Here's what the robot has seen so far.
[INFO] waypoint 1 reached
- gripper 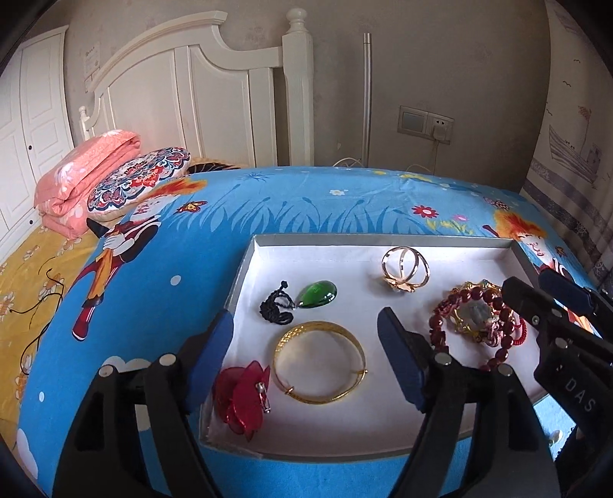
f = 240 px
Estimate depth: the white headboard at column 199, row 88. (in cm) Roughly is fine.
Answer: 64
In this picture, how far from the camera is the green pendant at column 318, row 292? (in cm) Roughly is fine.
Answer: 19
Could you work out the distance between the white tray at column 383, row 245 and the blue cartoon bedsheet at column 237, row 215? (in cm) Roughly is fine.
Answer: 19
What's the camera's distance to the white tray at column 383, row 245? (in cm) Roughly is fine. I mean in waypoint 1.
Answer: 21
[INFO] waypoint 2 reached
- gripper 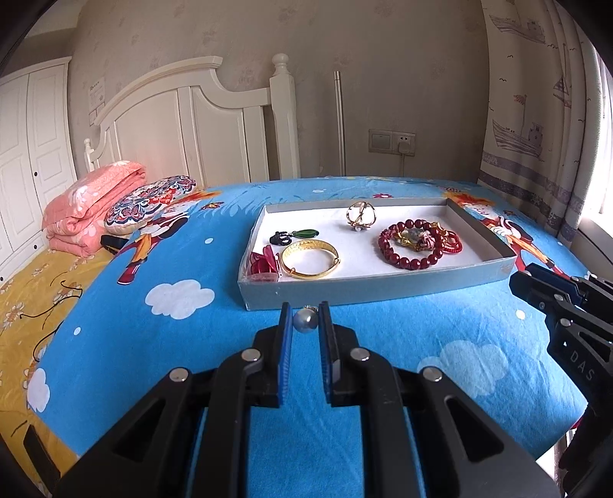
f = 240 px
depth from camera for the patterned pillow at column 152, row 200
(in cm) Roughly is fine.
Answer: 61
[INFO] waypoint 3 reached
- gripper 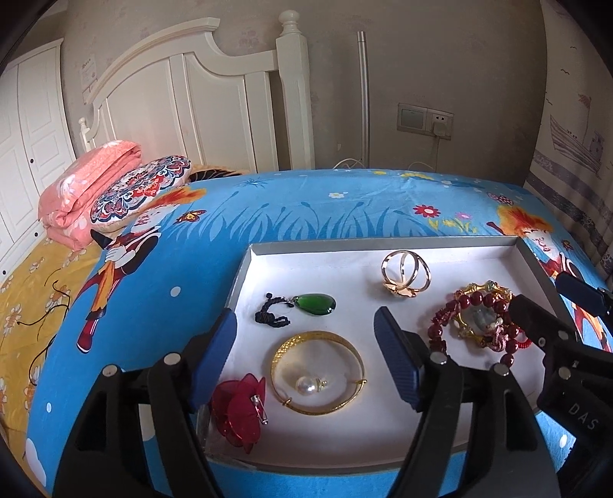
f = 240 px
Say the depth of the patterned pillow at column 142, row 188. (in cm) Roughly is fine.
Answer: 50
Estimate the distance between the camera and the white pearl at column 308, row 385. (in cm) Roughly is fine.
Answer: 14
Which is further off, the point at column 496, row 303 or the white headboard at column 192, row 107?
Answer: white headboard at column 192, row 107
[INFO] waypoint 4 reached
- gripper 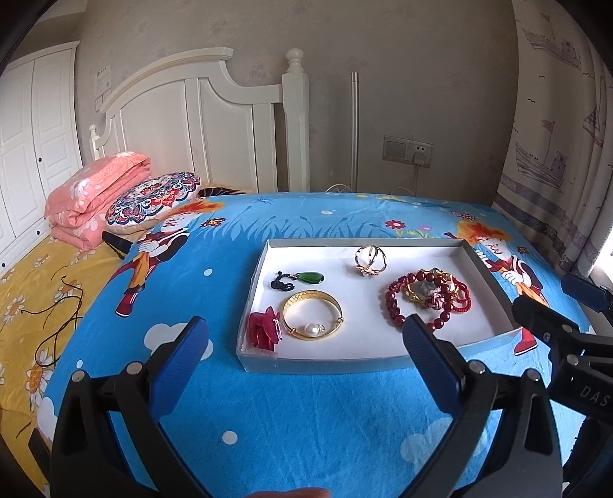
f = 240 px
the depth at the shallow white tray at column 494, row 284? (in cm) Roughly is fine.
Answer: 23
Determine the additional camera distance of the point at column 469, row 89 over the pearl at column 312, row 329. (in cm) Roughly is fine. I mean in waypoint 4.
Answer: 29
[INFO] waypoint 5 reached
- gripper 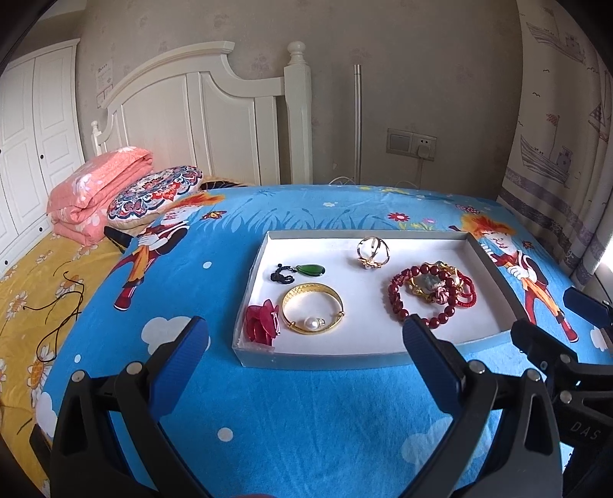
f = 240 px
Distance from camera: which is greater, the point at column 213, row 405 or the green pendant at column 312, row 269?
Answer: green pendant at column 312, row 269
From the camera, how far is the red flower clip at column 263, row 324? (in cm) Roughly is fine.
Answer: 18
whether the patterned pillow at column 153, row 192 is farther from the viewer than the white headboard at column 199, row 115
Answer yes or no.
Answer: No
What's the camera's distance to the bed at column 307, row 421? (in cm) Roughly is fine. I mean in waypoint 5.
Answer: 15
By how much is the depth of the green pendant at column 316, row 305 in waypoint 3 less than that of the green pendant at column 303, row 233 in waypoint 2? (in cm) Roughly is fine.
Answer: 12
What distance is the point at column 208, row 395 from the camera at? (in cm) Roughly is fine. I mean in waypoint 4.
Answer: 17
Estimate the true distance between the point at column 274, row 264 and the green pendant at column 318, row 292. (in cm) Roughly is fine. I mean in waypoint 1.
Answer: 5
